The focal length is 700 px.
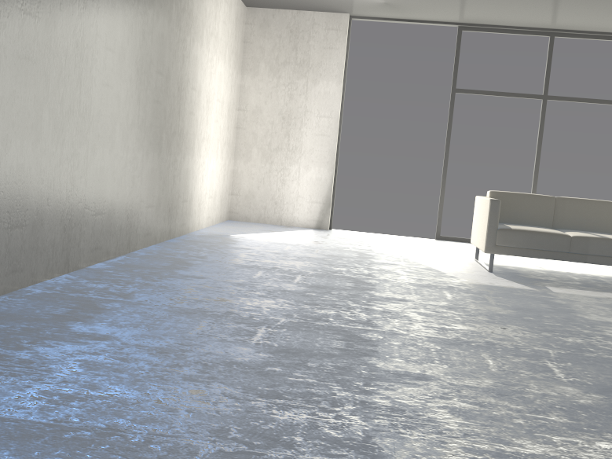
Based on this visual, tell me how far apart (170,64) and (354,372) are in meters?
3.59

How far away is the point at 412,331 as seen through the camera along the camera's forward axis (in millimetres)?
3265

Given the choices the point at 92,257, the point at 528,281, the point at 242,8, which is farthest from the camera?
the point at 242,8

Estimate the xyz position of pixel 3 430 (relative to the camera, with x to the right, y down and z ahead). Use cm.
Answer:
(-75, 50, 171)

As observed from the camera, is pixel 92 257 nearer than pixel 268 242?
Yes

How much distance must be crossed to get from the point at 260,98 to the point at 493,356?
5.74 metres

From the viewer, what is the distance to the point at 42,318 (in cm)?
283

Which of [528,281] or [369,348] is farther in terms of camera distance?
[528,281]

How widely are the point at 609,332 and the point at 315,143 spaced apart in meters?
4.92

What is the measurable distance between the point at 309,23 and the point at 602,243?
4.16m

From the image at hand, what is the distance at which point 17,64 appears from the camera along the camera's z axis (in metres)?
3.10

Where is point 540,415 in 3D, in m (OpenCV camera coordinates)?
(0.74, 0.59, 2.24)

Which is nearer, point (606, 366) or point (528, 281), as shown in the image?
point (606, 366)

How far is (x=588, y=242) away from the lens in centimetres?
559

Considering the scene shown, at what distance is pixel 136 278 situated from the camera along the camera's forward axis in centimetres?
392

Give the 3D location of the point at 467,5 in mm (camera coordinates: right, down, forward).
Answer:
(1649, -2288, 7122)

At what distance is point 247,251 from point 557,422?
365 centimetres

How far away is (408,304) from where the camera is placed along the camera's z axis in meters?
3.93

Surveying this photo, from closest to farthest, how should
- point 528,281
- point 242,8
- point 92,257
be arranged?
point 92,257, point 528,281, point 242,8

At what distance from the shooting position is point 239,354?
102 inches

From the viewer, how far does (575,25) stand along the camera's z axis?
762cm

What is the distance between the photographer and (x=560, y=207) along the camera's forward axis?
6.18 metres

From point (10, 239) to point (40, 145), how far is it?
502 mm
